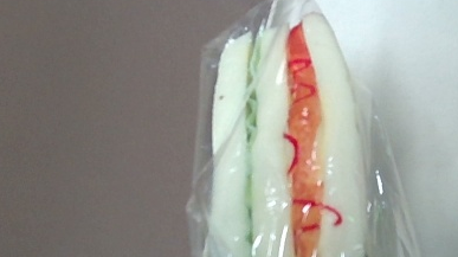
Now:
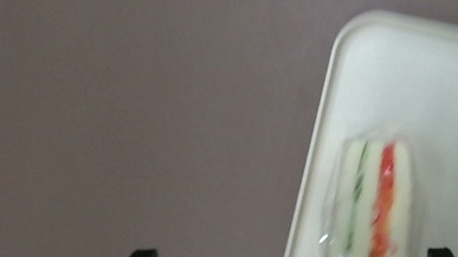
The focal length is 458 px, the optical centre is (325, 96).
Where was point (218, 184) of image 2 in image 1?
[158, 104]
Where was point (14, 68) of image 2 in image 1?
out of view
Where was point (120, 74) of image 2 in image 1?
out of view
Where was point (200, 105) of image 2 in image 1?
[145, 15]
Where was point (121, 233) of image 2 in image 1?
[50, 156]
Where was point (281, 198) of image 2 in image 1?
hidden
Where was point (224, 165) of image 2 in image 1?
[166, 82]
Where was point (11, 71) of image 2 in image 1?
out of view
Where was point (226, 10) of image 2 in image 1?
out of view
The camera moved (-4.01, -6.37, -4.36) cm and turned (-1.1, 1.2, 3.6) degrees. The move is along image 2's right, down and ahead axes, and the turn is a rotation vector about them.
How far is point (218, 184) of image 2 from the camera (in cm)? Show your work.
Same point in image 1: (158, 104)
Lens distortion: small
Without the rotation = (158, 104) rotated by (1.1, -1.2, -3.6) degrees = (148, 106)
Shift in y = 106 - 184 = -78 px
Pixels from centre = 106 - 96 = 10 px
Depth = (focal length · move down - pixels from centre · move ahead) / shift = (458 · (-6.37) - 10 · (-4.36)) / (-78) = (-2917.46 - (-43.6)) / (-78) = -2873.86 / (-78) = 36.8 cm
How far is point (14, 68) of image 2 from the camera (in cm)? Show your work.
Same point in image 1: out of view, so can't triangulate
Depth by eye ≈ 39.0 cm
